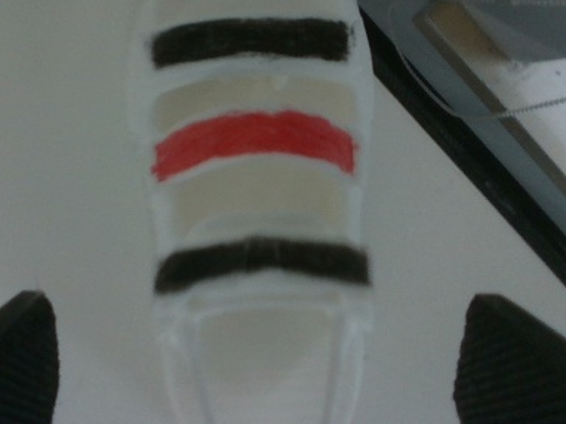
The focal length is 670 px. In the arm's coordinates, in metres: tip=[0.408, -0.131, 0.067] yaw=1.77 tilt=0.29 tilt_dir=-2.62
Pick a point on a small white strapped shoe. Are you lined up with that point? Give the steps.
Small white strapped shoe: pixel (254, 150)
Spot straight below the gripper: (270, 263)
Offset right in the picture ≈ -0.005 m
Offset up in the picture ≈ 0.030 m
Picture right, in the arm's axes = (cos(yaw), sin(yaw)) = (cos(1.77), sin(1.77)) = (-0.198, 0.980)
Picture up, in the arm's axes = (-sin(yaw), cos(yaw)) = (-0.980, -0.198)
Move = offset right · picture right + offset up · picture up = -0.005 · (-0.198, 0.980) + 0.030 · (-0.980, -0.198) = (-0.028, -0.011) m
Target = tip + move = (0.408, -0.131) + (-0.028, -0.011) = (0.380, -0.142) m
Length of the move = √((-0.028)² + (-0.011)²) = 0.030 m
Lined up (within 0.02 m)? 0.030 ≥ 0.02, so no
